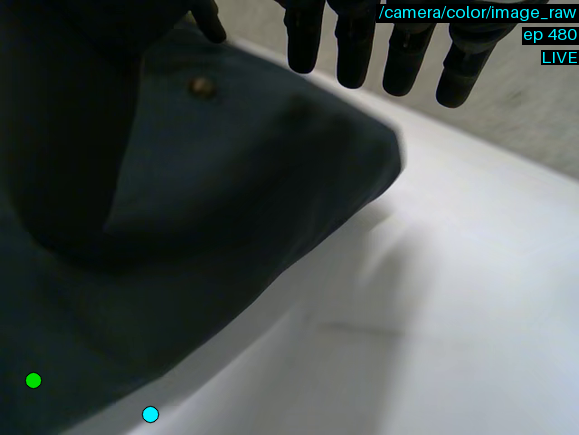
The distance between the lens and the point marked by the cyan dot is 0.118 meters.
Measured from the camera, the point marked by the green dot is 0.115 meters away.
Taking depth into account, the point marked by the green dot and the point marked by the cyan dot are 0.039 meters apart.
